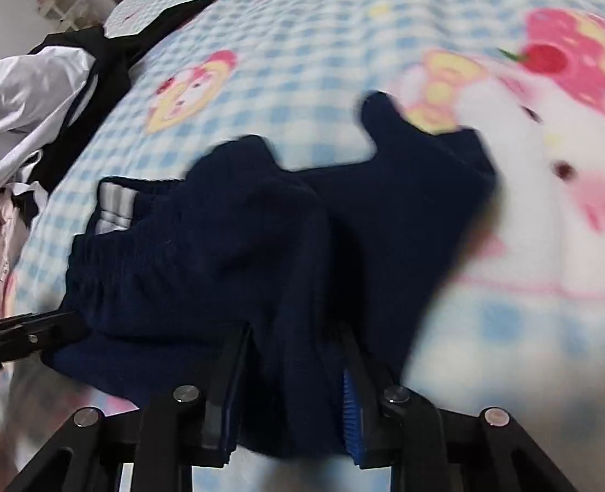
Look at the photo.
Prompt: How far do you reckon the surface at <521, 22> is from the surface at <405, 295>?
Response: 21.2 cm.

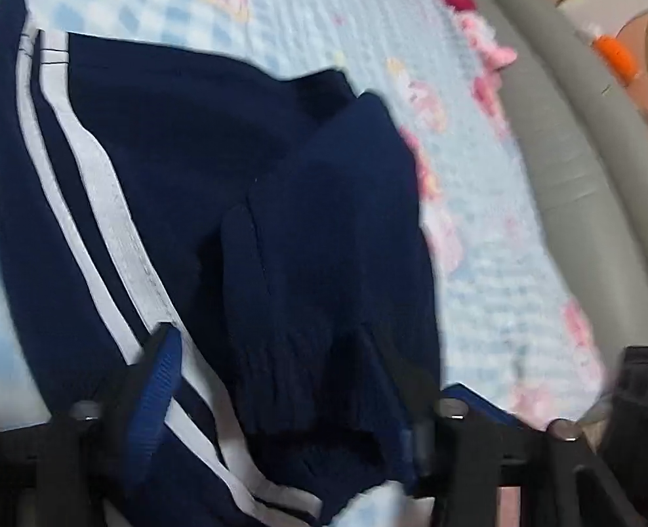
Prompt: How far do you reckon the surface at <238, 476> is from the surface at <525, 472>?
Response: 8.5 cm.

